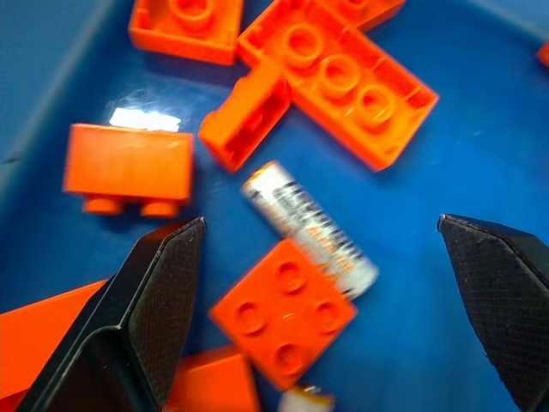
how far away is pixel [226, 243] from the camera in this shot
4.2 in
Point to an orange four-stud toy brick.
[284, 311]
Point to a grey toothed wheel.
This photo doesn't show any grey toothed wheel.
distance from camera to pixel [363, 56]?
4.5 in
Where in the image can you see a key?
I can't spot any key.
